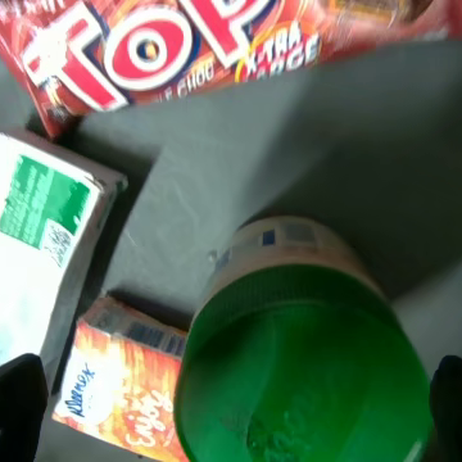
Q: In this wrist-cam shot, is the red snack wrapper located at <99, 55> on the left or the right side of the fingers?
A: Left.
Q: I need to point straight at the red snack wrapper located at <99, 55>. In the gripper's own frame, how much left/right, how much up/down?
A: Left: 46 mm, then up: 64 mm.
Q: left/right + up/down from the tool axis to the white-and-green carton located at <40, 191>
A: Left: 72 mm, then up: 17 mm.
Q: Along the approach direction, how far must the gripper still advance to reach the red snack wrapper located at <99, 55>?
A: 83 mm.
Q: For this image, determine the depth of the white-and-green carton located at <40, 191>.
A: 155 mm.
